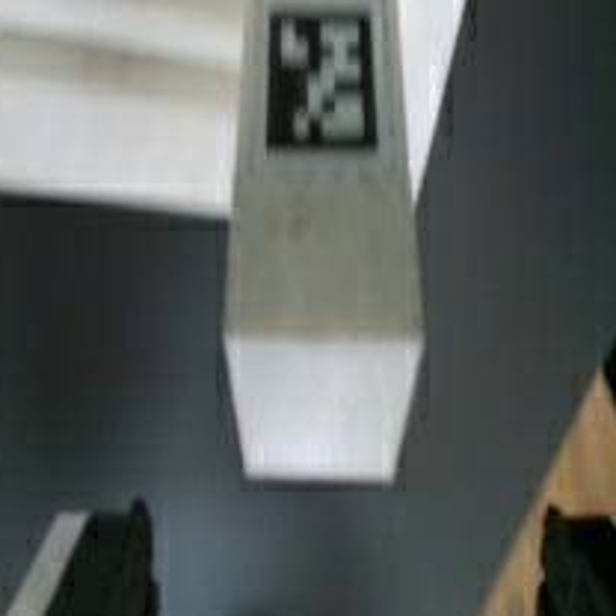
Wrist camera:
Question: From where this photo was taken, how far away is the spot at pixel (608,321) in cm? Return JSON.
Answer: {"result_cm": 24.7}

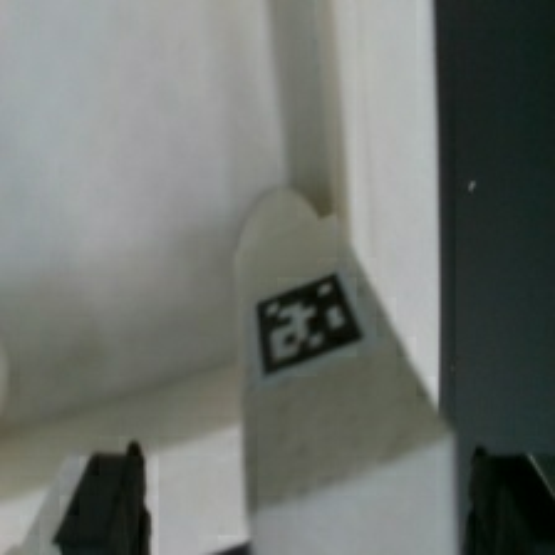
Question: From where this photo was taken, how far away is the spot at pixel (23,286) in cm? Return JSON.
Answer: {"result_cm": 12.9}

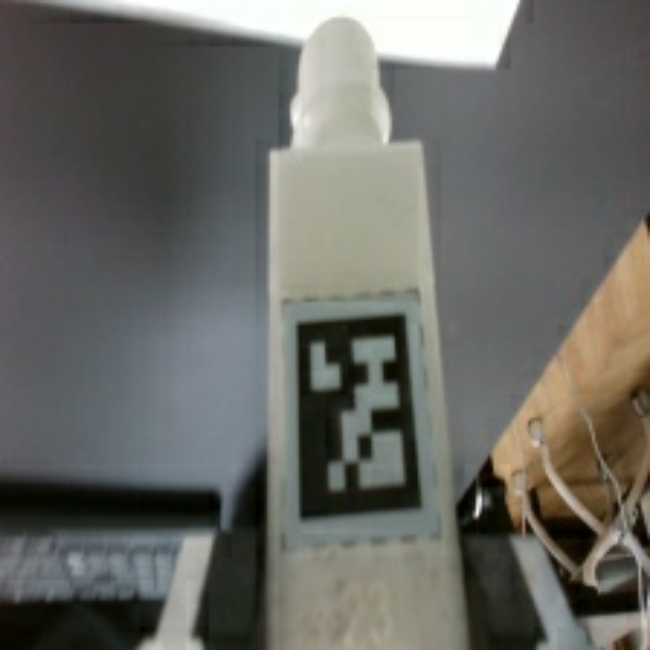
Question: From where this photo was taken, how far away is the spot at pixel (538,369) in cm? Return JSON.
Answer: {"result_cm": 39.1}

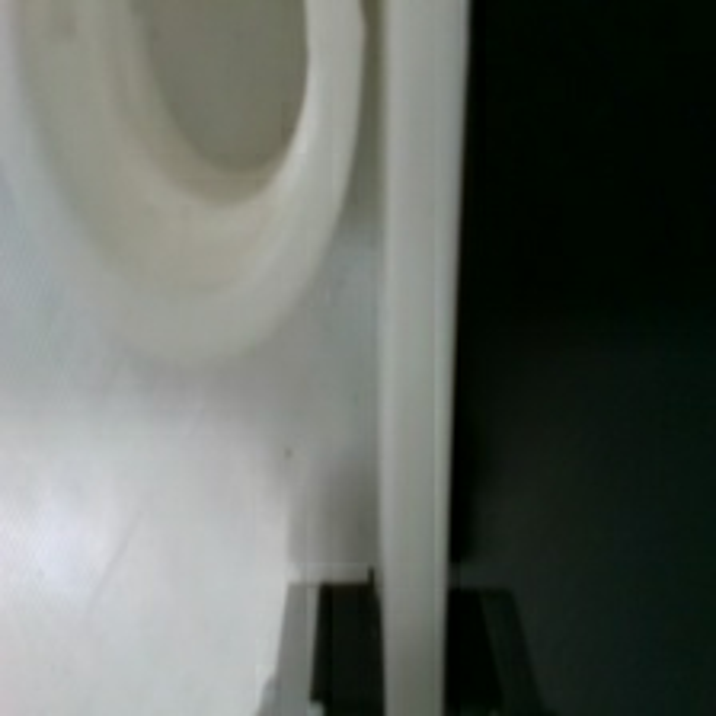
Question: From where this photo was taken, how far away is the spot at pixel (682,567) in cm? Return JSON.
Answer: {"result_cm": 10.7}

